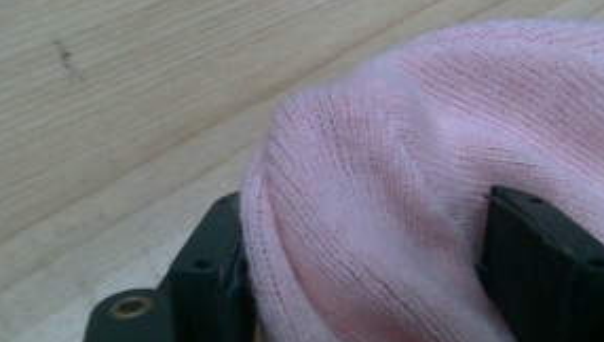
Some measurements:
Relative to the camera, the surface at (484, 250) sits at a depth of 10 cm.
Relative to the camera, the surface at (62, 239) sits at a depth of 12 cm.
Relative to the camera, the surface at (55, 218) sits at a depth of 12 cm.
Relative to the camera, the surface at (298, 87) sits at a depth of 14 cm.
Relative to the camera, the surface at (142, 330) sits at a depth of 6 cm.
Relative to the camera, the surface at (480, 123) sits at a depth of 11 cm.
